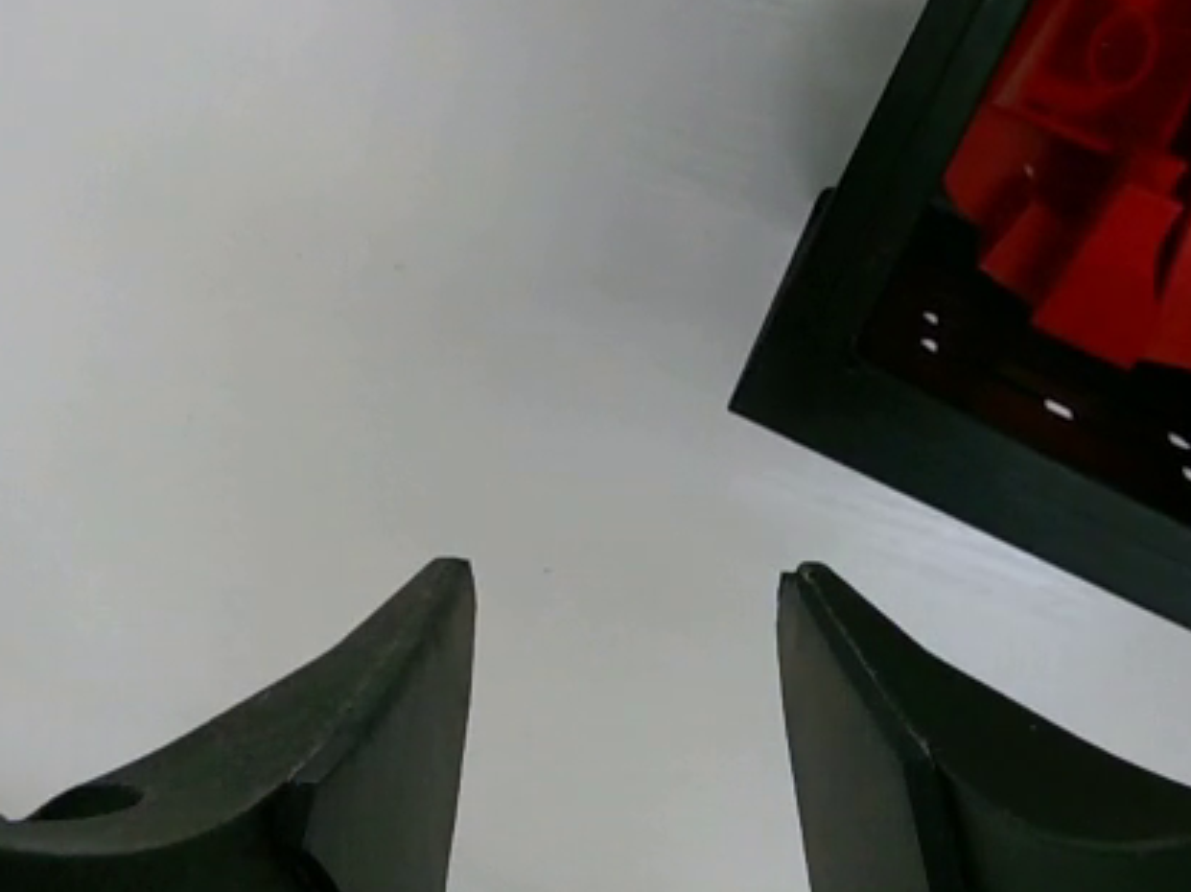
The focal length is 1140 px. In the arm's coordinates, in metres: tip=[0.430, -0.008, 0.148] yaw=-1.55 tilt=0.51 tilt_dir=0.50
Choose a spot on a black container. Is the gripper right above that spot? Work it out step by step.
Black container: pixel (1057, 504)
Going straight down, the gripper lands at: (785, 254)
Offset right in the image ≈ 0.057 m
Offset up in the image ≈ 0.001 m
Image right, in the arm's axes = (cos(yaw), sin(yaw)) = (cos(-1.55), sin(-1.55)) = (0.021, -1.000)
Image up, in the arm's axes = (-sin(yaw), cos(yaw)) = (1.000, 0.021)
Move = offset right * image right + offset up * image up = 0.057 * (0.021, -1.000) + 0.001 * (1.000, 0.021) = (0.002, -0.057) m
New position = tip + move = (0.430, -0.008) + (0.002, -0.057) = (0.432, -0.065) m
Length of the move = sqrt(0.002^2 + (-0.057)^2) = 0.057 m
Lined up (within 0.02 m)? 0.057 >= 0.02, so no
